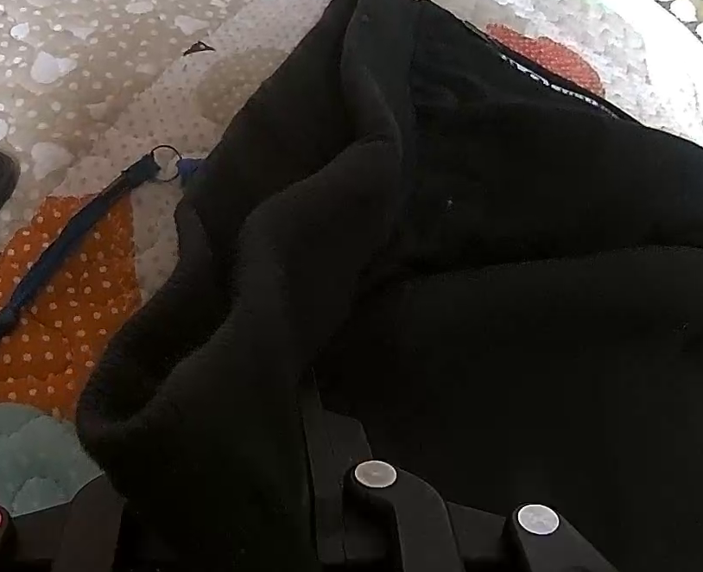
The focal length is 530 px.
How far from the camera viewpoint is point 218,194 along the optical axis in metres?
0.144

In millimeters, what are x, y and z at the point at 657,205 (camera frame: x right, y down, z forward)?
(142, -33, 213)

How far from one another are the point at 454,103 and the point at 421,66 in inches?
0.98

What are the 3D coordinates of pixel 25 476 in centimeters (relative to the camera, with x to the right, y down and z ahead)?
(-7.0, 4.4, 9.7)

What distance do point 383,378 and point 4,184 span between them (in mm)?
125

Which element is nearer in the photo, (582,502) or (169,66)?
(582,502)

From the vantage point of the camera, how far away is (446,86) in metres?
0.200

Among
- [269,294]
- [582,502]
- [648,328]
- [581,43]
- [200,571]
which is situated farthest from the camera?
[581,43]

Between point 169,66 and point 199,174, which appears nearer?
point 199,174

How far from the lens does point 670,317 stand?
18.0 cm

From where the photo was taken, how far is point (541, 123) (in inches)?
7.79

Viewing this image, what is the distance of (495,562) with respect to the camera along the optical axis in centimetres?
7.2

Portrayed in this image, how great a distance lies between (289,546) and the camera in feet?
0.231

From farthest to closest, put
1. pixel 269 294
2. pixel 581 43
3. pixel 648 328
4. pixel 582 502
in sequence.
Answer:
pixel 581 43
pixel 648 328
pixel 582 502
pixel 269 294

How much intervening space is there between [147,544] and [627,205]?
214mm

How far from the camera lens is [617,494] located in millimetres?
148

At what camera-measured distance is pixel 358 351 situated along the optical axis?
149 mm

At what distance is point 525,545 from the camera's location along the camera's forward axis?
0.231ft

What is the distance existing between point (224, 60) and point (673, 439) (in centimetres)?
22.7

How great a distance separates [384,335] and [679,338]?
0.406ft

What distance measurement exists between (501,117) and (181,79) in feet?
0.402

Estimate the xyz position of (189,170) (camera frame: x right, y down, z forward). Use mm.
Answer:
(-50, -36, 156)

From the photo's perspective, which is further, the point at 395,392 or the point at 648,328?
the point at 648,328
